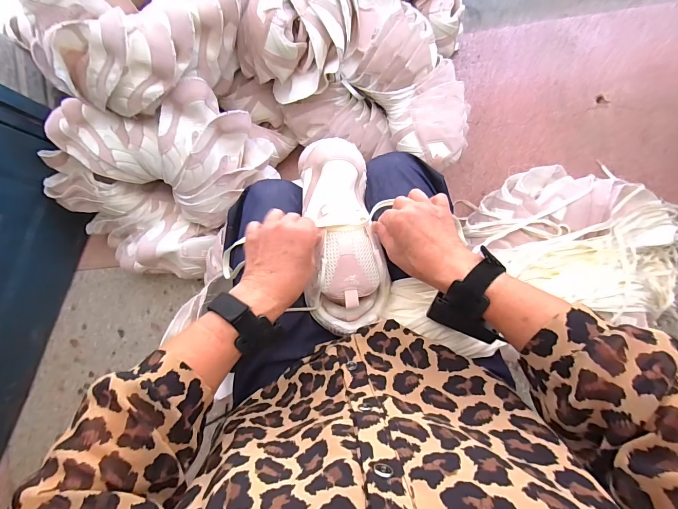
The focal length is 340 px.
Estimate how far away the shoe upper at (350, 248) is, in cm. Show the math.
Opposite edges: (338, 137), (348, 333)
Physical size ≈ 25.0 cm
Apparent size = √((348 - 338)² + (333 - 137)²) = 196 px
Distance from the camera = focal length · physical size / apparent size = 340 · 25.0 / 196 = 43.4 cm
